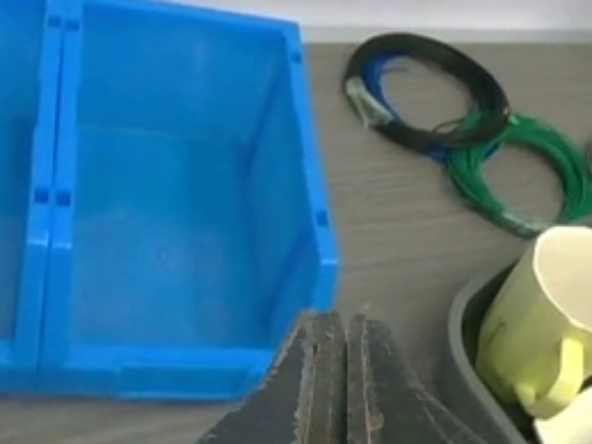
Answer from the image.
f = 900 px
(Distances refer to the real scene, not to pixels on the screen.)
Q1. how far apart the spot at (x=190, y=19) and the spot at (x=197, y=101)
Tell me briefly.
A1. I'd say 71 mm.

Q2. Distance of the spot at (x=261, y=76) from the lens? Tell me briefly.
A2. About 628 mm.

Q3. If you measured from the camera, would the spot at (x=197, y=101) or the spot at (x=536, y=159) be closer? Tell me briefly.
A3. It's the spot at (x=197, y=101).

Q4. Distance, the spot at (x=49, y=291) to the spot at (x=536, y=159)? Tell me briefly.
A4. Around 469 mm.

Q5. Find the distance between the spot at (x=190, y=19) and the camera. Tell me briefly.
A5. 587 mm from the camera.

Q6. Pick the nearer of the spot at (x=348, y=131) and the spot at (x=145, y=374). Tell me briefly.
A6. The spot at (x=145, y=374) is closer to the camera.

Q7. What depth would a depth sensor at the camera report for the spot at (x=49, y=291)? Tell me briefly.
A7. Somewhere near 455 mm.

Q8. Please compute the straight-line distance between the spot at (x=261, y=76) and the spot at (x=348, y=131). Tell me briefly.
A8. 123 mm or so.

